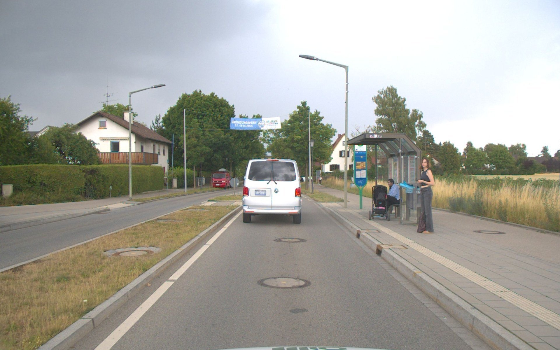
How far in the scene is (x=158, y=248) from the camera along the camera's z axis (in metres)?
9.25

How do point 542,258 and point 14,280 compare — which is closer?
point 14,280

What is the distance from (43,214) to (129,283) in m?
15.0

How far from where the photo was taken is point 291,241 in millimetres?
10887

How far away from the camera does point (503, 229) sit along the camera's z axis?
12560mm

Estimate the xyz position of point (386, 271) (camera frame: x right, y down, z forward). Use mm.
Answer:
(1641, 1530, 7629)

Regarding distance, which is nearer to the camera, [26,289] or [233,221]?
[26,289]

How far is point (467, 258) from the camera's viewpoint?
8.01 m

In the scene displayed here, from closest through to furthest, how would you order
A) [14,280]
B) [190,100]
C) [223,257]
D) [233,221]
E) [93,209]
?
1. [14,280]
2. [223,257]
3. [233,221]
4. [93,209]
5. [190,100]

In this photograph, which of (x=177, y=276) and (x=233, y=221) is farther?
(x=233, y=221)

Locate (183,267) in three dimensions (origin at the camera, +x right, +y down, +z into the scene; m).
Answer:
(-1.63, 1.46, 7.61)

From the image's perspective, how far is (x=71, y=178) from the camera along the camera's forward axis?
2702 centimetres

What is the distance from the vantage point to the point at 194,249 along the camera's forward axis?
9568 millimetres

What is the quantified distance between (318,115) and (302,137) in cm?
332

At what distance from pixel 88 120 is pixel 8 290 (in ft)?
170

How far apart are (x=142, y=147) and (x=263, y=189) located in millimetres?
46068

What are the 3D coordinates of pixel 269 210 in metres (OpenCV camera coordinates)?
(-0.43, 1.08, 13.85)

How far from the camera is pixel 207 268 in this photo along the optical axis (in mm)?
7681

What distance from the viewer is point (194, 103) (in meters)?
67.1

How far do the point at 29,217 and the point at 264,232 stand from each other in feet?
32.2

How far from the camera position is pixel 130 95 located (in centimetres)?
2790

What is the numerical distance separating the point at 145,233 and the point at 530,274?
8.65 meters

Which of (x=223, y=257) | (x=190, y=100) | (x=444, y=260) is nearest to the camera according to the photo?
(x=444, y=260)
